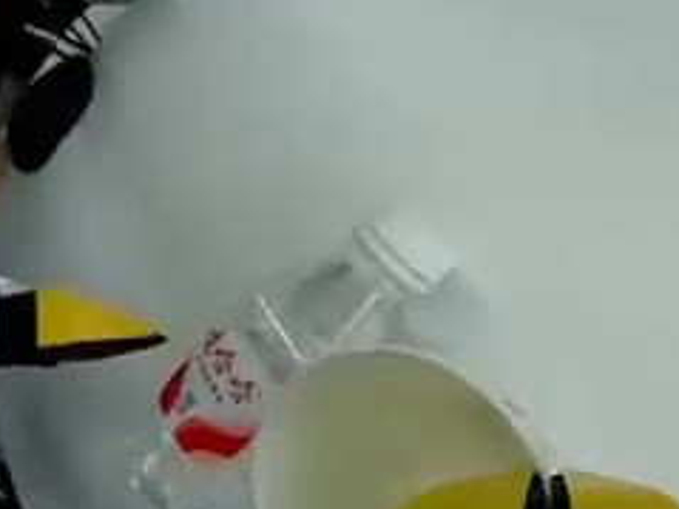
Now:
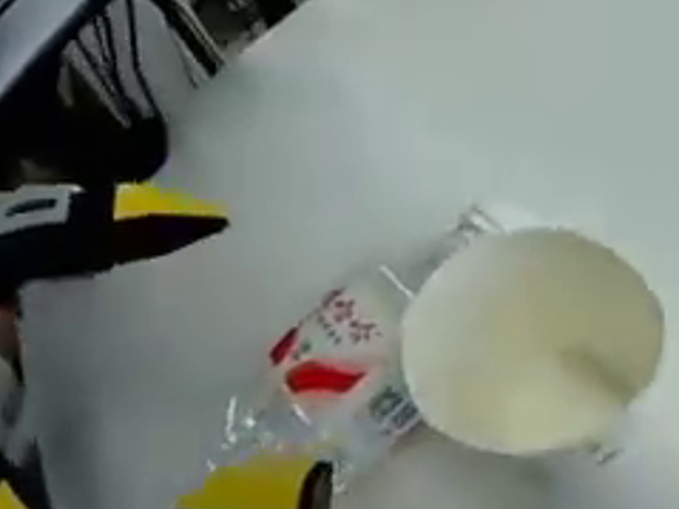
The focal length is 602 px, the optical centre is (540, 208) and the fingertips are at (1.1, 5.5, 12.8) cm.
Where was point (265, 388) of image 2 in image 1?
[161, 437]
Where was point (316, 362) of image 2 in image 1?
[202, 420]
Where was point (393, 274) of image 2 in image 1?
[274, 314]
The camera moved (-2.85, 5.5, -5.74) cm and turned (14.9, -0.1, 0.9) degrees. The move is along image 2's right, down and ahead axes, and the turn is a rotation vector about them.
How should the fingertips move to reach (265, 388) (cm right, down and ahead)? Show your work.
Same point in image 1: (161, 437)
Lens distortion: too large to triangulate
Estimated depth ≈ 20.3 cm
Right of the camera ≈ -10.4 cm
Down from the camera ≈ 6.8 cm
Offset = (right, down, depth) - fingertips = (-10.4, 6.8, 20.3) - (1.1, 5.5, 12.8) = (-11.5, 1.3, 7.5) cm
Between the fingers? no
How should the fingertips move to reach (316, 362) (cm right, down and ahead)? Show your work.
Same point in image 1: (202, 420)
Lens distortion: too large to triangulate
Estimated depth ≈ 19.7 cm
Right of the camera ≈ -7.9 cm
Down from the camera ≈ 5.4 cm
Offset = (right, down, depth) - fingertips = (-7.9, 5.4, 19.7) - (1.1, 5.5, 12.8) = (-9.0, -0.1, 6.9) cm
Between the fingers? no
